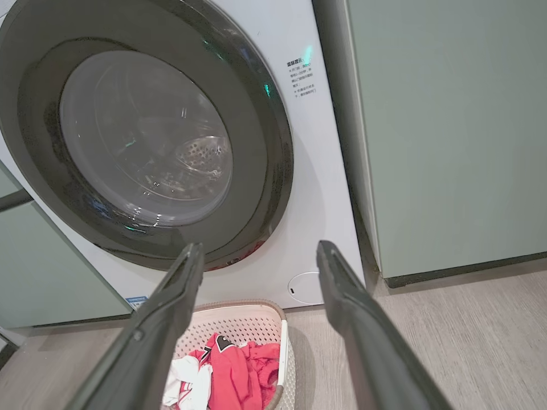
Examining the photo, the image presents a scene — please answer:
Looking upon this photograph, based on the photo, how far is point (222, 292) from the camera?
66.5cm

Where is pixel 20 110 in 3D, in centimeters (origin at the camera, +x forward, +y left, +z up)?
(40.3, 39.7, 14.9)

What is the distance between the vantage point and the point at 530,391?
44.9 centimetres

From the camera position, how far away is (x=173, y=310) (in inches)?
2.93

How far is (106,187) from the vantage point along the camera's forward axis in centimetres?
52.9

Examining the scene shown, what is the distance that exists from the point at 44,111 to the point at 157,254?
12.38 inches

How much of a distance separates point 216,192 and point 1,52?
37.5 centimetres

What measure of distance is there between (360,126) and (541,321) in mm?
518

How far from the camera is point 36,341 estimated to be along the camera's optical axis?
0.913 metres

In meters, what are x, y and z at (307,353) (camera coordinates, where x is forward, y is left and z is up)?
(0.610, -0.073, -0.325)

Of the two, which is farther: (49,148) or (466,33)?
(49,148)

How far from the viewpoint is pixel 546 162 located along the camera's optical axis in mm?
450

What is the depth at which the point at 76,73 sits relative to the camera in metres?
0.396

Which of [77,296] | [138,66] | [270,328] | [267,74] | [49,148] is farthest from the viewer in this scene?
[77,296]

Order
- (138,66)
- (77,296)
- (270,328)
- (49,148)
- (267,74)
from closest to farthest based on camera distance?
(267,74) → (138,66) → (49,148) → (270,328) → (77,296)

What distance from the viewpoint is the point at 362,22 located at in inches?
13.81

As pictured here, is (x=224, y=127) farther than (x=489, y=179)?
No

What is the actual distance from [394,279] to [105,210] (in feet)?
2.049

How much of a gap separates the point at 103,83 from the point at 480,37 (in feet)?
1.743

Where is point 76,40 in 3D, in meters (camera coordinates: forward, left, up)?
(0.352, 0.266, 0.222)

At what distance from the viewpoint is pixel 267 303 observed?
55.7 cm

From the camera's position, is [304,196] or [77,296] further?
[77,296]

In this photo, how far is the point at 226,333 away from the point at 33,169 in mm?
508
